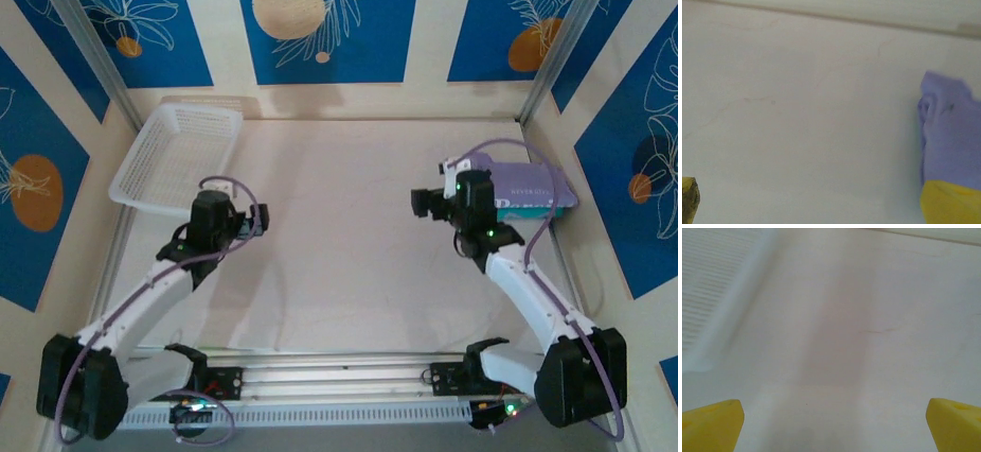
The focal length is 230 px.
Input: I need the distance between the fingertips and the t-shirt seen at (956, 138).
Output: About 22 cm straight-line.
